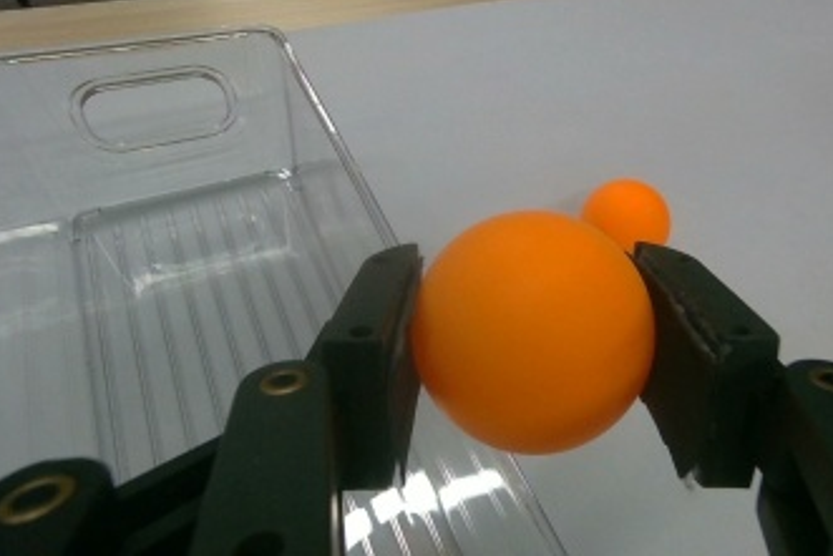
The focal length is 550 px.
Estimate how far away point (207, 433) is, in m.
0.184
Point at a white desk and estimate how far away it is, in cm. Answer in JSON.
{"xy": [756, 116], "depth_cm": 35.3}
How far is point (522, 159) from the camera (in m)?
0.293
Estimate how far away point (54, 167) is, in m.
0.207
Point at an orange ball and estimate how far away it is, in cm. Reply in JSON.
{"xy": [532, 330], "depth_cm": 6.9}
